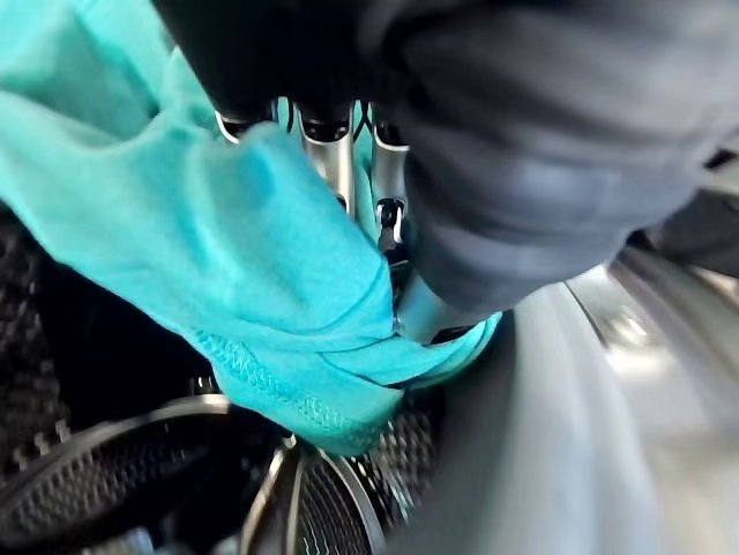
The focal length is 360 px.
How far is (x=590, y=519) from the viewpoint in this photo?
0.117 m

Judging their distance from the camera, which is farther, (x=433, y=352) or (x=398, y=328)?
(x=433, y=352)

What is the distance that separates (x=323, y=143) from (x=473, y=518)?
12.4 cm

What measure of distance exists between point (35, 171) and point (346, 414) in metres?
0.100

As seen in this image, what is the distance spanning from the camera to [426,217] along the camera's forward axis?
0.235ft

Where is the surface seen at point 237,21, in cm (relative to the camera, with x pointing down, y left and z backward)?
(-5.1, 2.6, -6.7)

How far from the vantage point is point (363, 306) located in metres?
0.081

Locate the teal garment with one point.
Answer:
(232,256)

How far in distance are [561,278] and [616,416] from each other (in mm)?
97

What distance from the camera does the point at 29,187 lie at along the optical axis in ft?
0.257

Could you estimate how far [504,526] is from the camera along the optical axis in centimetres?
11.4

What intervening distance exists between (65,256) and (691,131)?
119 mm

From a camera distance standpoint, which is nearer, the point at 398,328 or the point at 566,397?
the point at 398,328

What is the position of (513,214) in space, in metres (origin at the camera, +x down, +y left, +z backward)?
(-0.014, -0.023, -0.060)

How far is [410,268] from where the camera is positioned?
3.44 inches

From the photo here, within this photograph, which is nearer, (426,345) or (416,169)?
(416,169)

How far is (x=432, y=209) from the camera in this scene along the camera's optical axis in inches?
2.75

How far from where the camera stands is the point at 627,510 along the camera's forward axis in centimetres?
12.1
